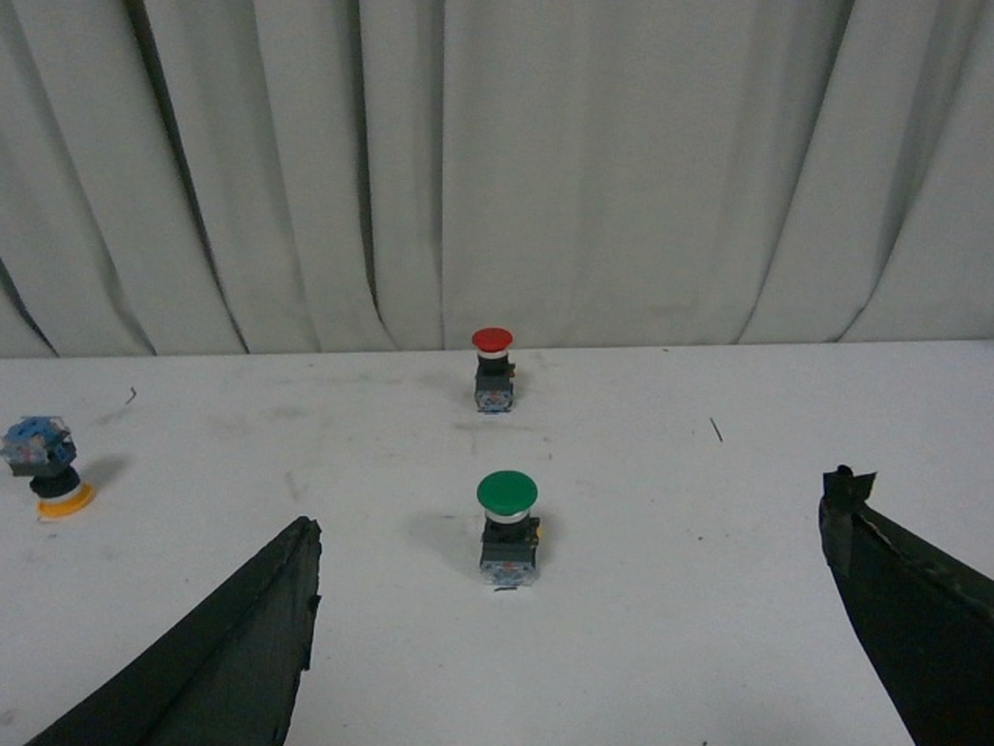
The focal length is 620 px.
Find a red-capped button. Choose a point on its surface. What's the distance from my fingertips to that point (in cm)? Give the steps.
Where the fingertips would meet: pixel (546, 519), depth: about 10.0 cm
Red-capped button: pixel (491, 341), depth: about 57.0 cm
Ahead = object depth - fingertip depth = 57.0 - 10.0 = 47.0 cm
Right of the fingertips: about -1.4 cm
Down from the fingertips: about -5.9 cm
Total distance = sqrt(ahead^2 + right^2 + down^2) = sqrt(47.0^2 + (-1.4)^2 + (-5.9)^2) = 47.4 cm
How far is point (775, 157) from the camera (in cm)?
57.4
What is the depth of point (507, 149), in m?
0.57
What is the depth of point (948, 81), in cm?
53.5
